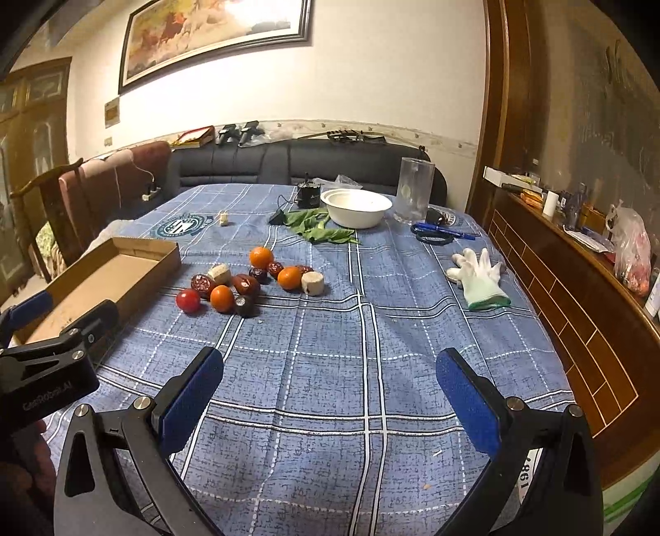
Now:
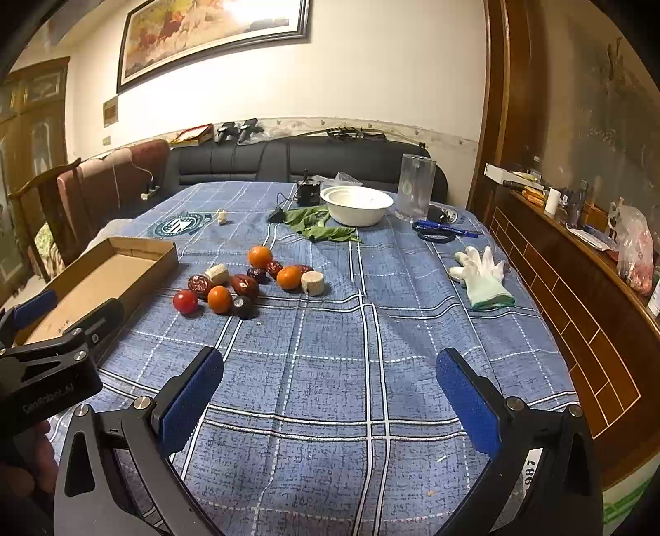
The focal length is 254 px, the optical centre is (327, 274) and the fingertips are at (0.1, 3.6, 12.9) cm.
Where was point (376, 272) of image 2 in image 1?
[374, 273]
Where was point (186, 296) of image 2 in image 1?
[189, 295]
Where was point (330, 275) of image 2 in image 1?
[329, 275]
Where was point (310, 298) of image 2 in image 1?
[310, 298]
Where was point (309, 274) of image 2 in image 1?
[309, 275]
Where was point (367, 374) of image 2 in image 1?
[365, 371]
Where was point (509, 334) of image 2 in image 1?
[505, 333]
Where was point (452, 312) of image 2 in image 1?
[448, 312]
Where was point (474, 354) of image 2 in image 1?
[469, 352]
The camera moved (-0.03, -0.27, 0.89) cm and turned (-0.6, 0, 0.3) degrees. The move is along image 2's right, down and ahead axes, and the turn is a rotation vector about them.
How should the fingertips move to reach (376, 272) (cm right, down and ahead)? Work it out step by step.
In image 1: (374, 273)
Lens distortion: small
With the camera's turn undone = (374, 273) rotated by (0.6, 0, -0.3) degrees = (374, 270)
Disparity in x = 374 − 376 = -2 px, too small to triangulate
Depth ≈ 35.9 cm
Right of the camera = (x − centre x) × depth / focal length = (376 − 327) × 35.9 / 254 = 6.9 cm
Down from the camera = (y − centre y) × depth / focal length = (272 − 274) × 35.9 / 254 = -0.3 cm
From the fingertips = (right, down, depth) − fingertips = (6.9, -0.3, 35.9) − (0.1, 3.6, 12.9) = (6.8, -3.9, 23.0) cm
Would closing now pinch that exact spot? no
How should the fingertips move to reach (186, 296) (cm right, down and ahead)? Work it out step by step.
In image 1: (189, 295)
Lens distortion: too large to triangulate
Depth ≈ 26.0 cm
Right of the camera ≈ -16.3 cm
Down from the camera ≈ 2.5 cm
From the fingertips = (right, down, depth) − fingertips = (-16.3, 2.5, 26.0) − (0.1, 3.6, 12.9) = (-16.4, -1.1, 13.1) cm
Would closing now pinch that exact spot? no
